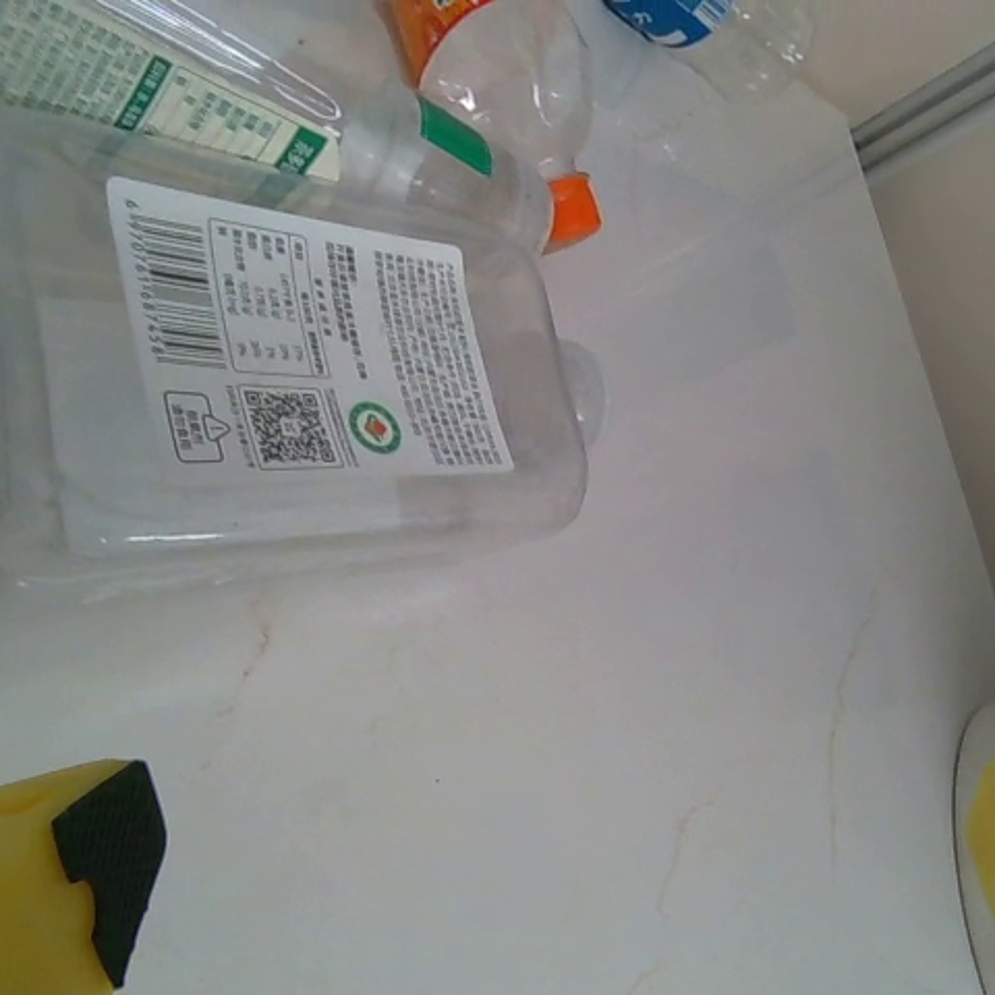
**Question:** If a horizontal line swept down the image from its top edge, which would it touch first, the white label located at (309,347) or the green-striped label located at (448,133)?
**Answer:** the green-striped label

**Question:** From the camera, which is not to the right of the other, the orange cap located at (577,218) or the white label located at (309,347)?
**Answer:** the white label

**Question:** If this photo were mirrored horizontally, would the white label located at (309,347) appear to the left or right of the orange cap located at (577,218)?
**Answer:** right

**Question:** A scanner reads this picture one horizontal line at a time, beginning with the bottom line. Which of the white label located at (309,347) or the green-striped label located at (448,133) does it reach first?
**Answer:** the white label

